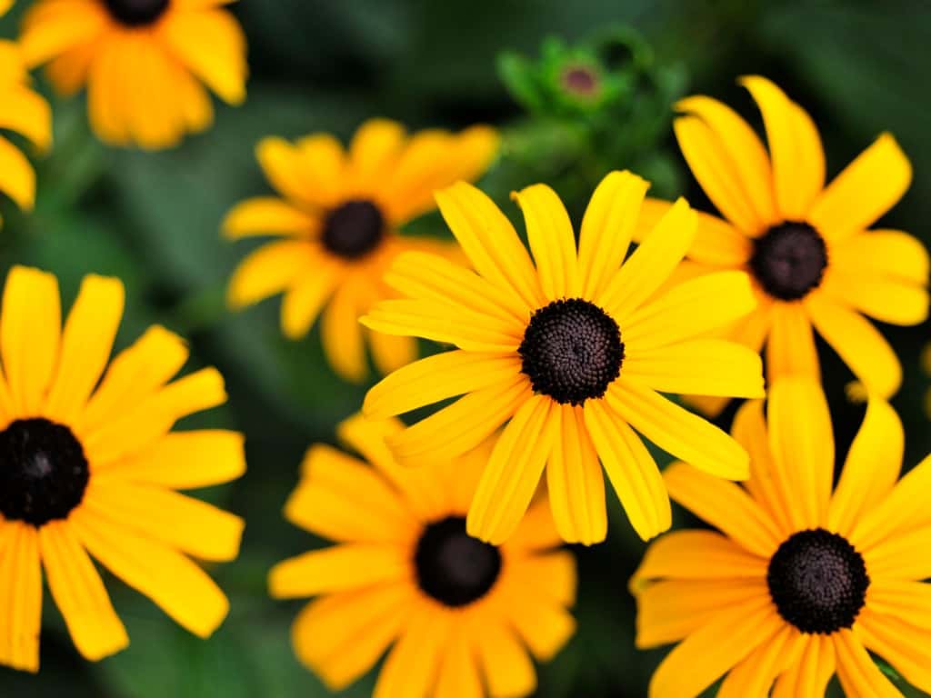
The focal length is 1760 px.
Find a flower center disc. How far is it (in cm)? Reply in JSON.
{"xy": [572, 351], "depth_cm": 27.8}
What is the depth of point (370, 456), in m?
0.35
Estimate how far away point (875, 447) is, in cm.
30.4
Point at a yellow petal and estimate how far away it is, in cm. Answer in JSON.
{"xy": [436, 381], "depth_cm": 27.9}
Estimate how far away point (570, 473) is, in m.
0.28
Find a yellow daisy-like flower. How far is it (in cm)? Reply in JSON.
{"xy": [566, 356], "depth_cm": 27.9}
